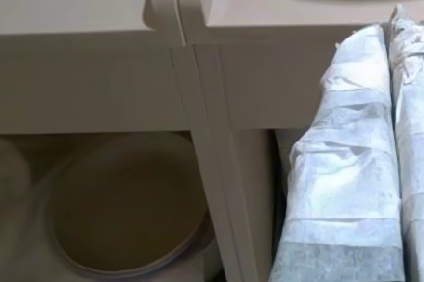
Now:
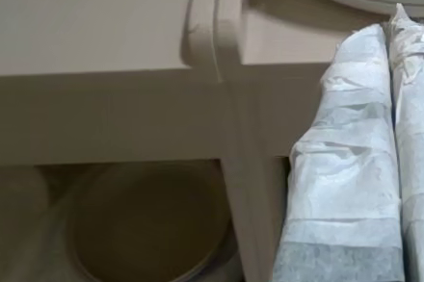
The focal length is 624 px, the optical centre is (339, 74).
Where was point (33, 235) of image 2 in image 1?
[12, 217]
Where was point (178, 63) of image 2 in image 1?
[140, 24]
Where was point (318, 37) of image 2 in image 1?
[286, 0]
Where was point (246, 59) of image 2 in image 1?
[210, 21]
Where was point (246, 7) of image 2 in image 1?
out of view
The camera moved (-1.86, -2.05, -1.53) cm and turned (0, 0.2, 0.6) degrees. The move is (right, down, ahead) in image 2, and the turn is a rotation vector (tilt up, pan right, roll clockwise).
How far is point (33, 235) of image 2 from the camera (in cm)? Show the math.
Same point in image 1: (12, 217)
Lens distortion: small
With the camera's turn undone = (12, 217) rotated by (0, -0.2, -0.6) degrees = (11, 221)
Shift in x = 11 − 33 = -22 px
Pixels from centre = 11 − 339 = -328 px
Depth = (focal length × move right − pixels from centre × move ahead) ÷ shift = (624 × (-1.86) − (-328) × (-1.53)) ÷ (-22) = (-1160.64 − 501.84) ÷ (-22) = -1662.48 ÷ (-22) = 75.6 cm
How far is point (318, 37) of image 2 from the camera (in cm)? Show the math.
Same point in image 1: (286, 0)
Lens distortion: small
With the camera's turn undone = (286, 0) rotated by (0, -0.2, -0.6) degrees = (283, 1)
Shift in y = 1 − 37 = -36 px
Pixels from centre = 1 − 74 = -73 px
Depth = (focal length × move down − pixels from centre × move ahead) ÷ shift = (624 × (-2.05) − (-73) × (-1.53)) ÷ (-36) = (-1279.2 − 111.69) ÷ (-36) = -1390.89 ÷ (-36) = 38.6 cm
